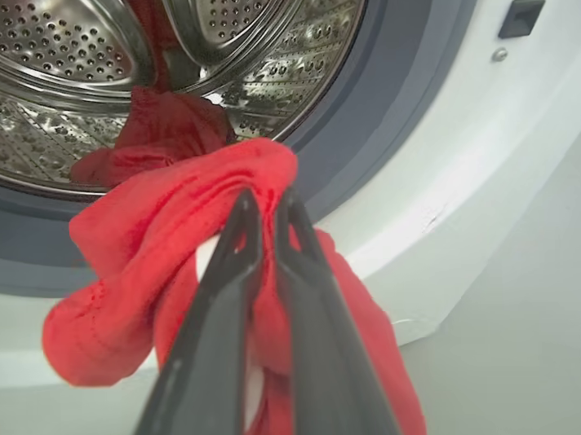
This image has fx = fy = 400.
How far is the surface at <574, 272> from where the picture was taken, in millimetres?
around 688 mm
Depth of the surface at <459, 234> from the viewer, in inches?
around 13.9 in
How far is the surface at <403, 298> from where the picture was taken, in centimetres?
around 42.2 cm
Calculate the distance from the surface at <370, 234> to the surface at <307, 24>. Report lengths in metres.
around 0.333 m
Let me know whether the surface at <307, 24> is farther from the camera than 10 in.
yep
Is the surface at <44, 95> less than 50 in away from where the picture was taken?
yep
